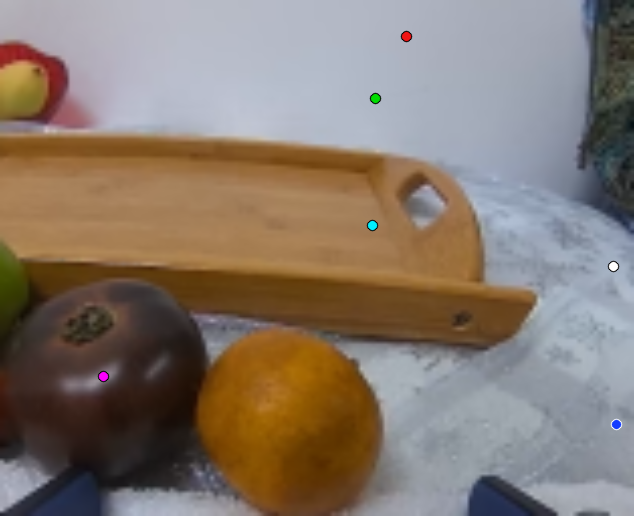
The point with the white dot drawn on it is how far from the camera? 36.4 centimeters
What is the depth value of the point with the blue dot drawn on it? 20.3 centimeters
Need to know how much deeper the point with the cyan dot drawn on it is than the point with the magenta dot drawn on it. 19.8 centimeters
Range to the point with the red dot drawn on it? 73.4 centimeters
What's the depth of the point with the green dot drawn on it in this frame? 76.5 centimeters
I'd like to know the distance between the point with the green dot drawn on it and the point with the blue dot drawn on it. 62.9 centimeters
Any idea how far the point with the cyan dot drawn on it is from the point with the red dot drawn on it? 49.3 centimeters
